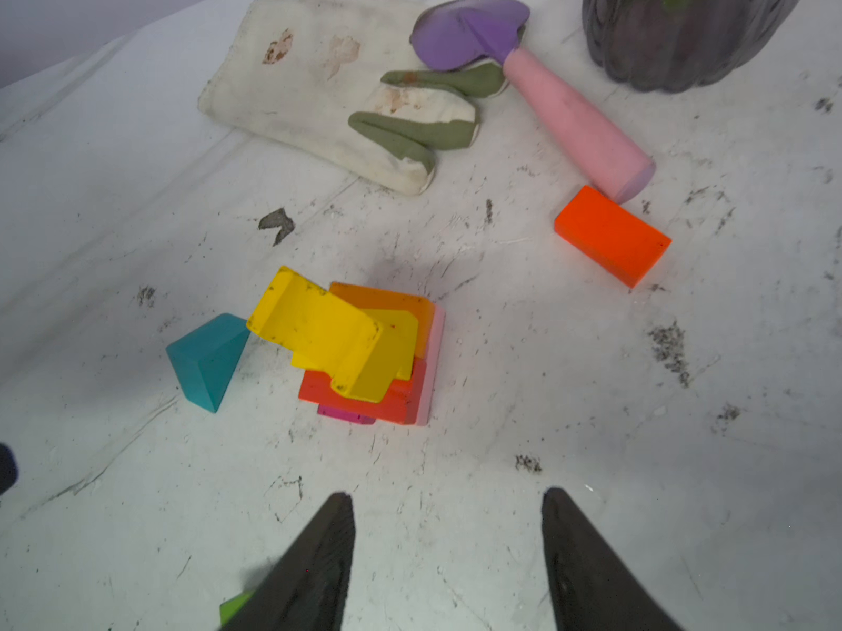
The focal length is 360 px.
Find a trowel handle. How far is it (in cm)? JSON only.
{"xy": [612, 161], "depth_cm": 17.6}
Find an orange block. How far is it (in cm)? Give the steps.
Location: (594, 224)
Edges: (569, 203), (653, 265)
Apparent span = √((653 − 569)² + (265 − 203)²) = 104 px
Real span ≈ 5.0 cm
Distance from the camera = focal length × real span / apparent span = 360 × 5.0 / 104 = 17.3 cm
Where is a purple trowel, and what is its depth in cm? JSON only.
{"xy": [465, 29], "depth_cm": 21.9}
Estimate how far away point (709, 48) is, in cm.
17.1
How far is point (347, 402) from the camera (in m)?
0.171
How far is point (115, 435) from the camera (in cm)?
24.6
